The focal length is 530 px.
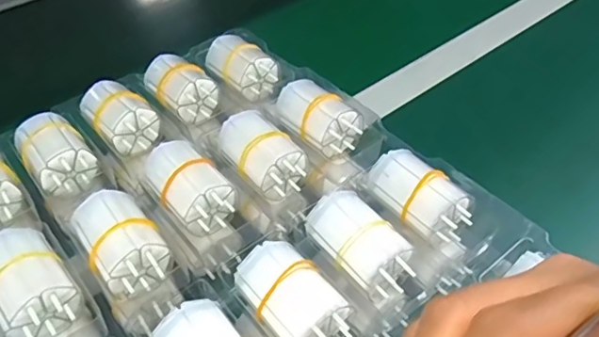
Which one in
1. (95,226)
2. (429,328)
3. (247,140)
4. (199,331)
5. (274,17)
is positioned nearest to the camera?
(429,328)

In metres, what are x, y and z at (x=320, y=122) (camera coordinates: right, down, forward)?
(0.014, -0.031, 0.358)

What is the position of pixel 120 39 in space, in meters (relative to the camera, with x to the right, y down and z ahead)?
(-0.505, -0.365, 1.493)

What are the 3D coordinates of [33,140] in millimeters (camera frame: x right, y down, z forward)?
(-178, -19, 354)

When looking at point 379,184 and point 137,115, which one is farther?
point 137,115

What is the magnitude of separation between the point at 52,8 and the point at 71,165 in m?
1.184

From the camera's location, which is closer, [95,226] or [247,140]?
[95,226]

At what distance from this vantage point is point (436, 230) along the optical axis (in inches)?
12.08

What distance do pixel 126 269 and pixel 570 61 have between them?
0.519m

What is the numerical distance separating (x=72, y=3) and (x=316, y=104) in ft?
4.080

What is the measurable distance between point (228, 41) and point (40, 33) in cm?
110.6

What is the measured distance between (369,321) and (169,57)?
0.250m

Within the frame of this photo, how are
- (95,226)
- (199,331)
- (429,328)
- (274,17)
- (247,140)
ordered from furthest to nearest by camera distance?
(274,17)
(247,140)
(95,226)
(199,331)
(429,328)

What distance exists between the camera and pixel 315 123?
0.361 m

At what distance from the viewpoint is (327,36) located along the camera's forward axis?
1.499 meters

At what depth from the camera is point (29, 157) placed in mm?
351

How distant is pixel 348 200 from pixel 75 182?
184 mm

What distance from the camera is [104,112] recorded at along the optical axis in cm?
37.7

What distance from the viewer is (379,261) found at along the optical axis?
0.287 metres

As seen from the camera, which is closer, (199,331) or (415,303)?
(199,331)

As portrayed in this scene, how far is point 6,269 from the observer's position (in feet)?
0.916

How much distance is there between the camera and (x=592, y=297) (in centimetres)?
13.5

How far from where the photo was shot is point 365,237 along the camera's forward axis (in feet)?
0.961
